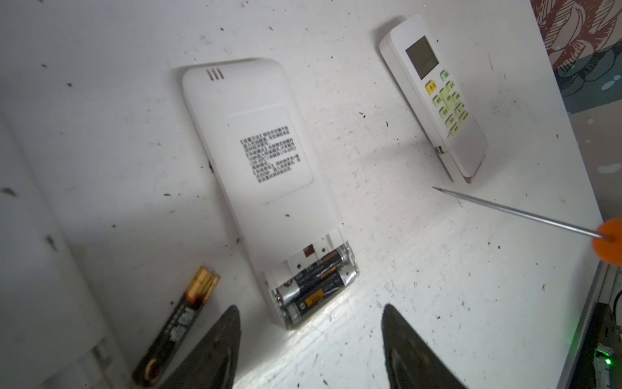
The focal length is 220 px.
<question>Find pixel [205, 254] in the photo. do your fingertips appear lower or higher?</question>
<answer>The fingertips are lower in the photo.</answer>
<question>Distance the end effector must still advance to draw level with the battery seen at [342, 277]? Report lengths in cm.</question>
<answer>2.7 cm or so.</answer>
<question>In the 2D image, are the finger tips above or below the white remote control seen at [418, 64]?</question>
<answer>The finger tips appear below the white remote control seen at [418, 64] in the 2D image.</answer>
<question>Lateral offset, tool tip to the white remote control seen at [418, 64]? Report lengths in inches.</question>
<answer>It's 3.5 in right.</answer>
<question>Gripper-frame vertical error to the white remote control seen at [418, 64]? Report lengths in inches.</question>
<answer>It's 3.7 in up.</answer>
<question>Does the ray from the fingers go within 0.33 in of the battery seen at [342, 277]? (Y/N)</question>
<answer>N</answer>
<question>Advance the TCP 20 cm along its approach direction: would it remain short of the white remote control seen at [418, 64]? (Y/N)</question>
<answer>N</answer>
